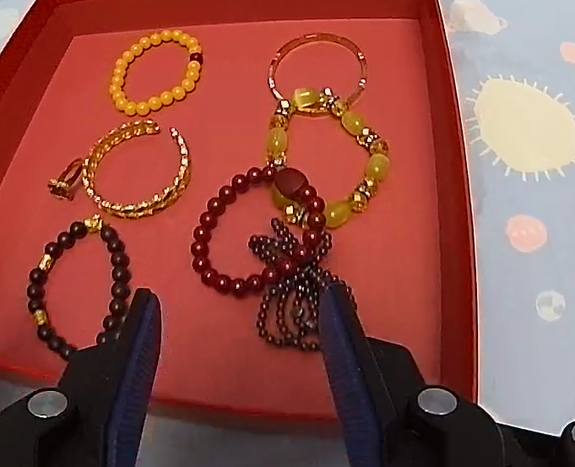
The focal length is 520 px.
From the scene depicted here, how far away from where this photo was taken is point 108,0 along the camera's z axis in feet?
0.973

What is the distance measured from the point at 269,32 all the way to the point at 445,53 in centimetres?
12.5

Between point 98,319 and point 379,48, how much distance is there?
0.207m

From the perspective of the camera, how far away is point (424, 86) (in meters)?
0.264

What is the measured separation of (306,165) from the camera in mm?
248

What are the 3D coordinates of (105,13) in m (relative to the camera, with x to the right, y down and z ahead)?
(-0.118, -0.143, 0.305)

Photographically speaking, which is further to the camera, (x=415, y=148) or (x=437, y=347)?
(x=415, y=148)

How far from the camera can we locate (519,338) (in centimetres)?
19.5

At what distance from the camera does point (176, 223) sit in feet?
0.790

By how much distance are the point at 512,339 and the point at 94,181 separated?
213 mm

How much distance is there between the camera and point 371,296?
0.213 m

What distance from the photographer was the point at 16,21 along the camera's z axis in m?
0.354

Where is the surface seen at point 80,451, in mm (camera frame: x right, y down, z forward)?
(-30, 34, 70)

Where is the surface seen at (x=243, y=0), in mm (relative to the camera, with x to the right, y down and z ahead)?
(-25, -139, 292)

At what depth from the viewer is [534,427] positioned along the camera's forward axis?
177mm

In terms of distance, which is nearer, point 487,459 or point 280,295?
point 487,459

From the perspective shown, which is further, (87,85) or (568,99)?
(87,85)

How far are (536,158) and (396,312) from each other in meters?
0.106

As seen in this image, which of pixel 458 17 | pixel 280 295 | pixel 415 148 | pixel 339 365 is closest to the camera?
pixel 339 365

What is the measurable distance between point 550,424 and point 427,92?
0.173 m

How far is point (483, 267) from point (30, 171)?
0.781 ft

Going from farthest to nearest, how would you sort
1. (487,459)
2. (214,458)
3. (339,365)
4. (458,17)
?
(458,17) > (214,458) > (339,365) > (487,459)

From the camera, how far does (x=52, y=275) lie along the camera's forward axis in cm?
23.3
